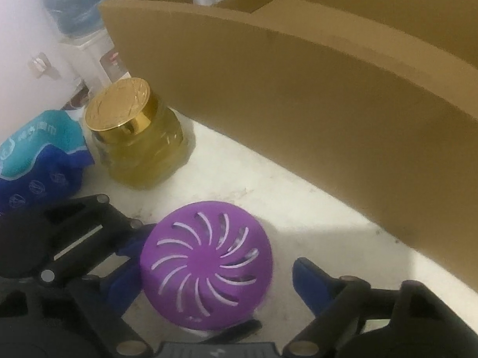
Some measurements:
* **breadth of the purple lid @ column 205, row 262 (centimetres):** 5.3
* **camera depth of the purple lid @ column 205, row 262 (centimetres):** 11.2
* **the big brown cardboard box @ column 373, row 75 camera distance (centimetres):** 10.1
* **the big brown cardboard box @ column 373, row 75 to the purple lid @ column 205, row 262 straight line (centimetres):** 10.2
